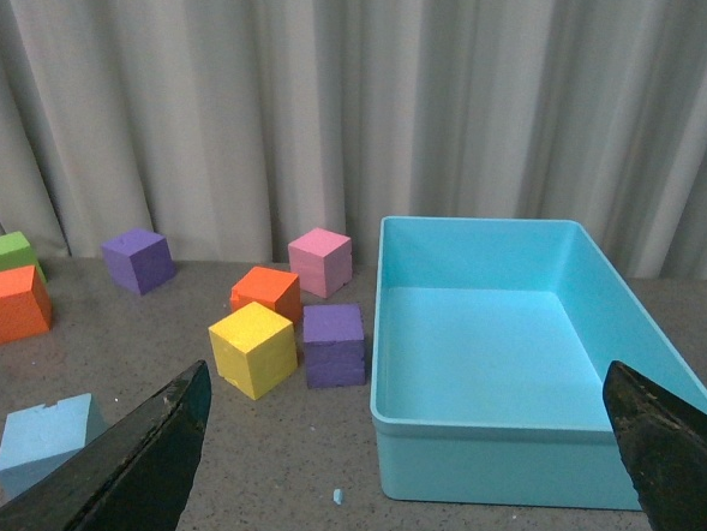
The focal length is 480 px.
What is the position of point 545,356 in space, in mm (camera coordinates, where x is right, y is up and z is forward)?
(208, -98, 515)

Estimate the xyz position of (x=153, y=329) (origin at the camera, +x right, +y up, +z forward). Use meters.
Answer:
(-0.239, -0.076, 0.569)

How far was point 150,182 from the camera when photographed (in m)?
0.68

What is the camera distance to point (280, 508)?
14.42 inches

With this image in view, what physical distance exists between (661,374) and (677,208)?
1.217ft

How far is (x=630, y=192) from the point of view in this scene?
2.207ft

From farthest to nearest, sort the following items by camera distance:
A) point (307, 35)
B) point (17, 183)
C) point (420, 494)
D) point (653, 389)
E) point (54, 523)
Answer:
point (17, 183) → point (307, 35) → point (420, 494) → point (653, 389) → point (54, 523)

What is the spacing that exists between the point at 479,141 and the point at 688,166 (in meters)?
0.27

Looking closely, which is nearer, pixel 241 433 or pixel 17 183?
pixel 241 433

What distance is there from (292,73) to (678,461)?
1.937 feet

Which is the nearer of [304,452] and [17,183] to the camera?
[304,452]

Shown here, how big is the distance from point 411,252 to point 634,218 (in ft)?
1.14

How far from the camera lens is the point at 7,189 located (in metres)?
0.66

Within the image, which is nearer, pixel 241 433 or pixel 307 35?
pixel 241 433

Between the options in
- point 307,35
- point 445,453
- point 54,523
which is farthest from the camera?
point 307,35

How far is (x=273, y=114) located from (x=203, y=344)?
312 millimetres

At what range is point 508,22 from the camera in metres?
0.56

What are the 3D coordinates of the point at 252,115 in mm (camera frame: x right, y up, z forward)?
(-131, 194, 622)

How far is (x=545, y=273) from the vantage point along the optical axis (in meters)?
0.61

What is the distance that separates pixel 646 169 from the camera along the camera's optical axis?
0.66 metres

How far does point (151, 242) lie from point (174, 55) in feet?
0.77

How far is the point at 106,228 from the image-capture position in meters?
0.68

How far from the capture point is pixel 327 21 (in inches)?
21.79
